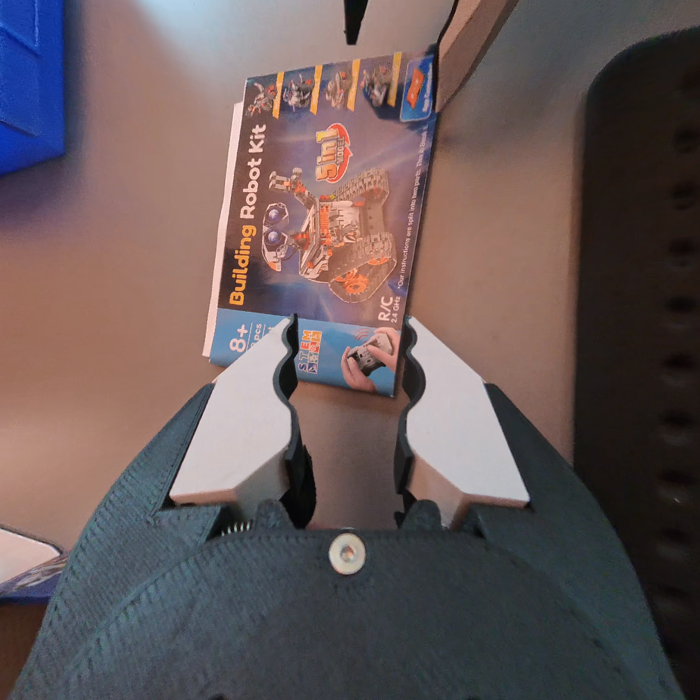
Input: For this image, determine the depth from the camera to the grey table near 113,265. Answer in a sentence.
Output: The grey table near 113,265 has a depth from the camera of 23.4 cm.
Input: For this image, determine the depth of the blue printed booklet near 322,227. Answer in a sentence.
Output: The blue printed booklet near 322,227 has a depth from the camera of 17.6 cm.
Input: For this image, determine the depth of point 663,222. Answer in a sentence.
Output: Point 663,222 has a depth from the camera of 11.4 cm.
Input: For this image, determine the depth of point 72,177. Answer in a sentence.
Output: Point 72,177 has a depth from the camera of 25.0 cm.
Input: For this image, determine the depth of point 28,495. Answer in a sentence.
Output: Point 28,495 has a depth from the camera of 26.9 cm.
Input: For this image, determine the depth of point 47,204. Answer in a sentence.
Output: Point 47,204 has a depth from the camera of 26.0 cm.
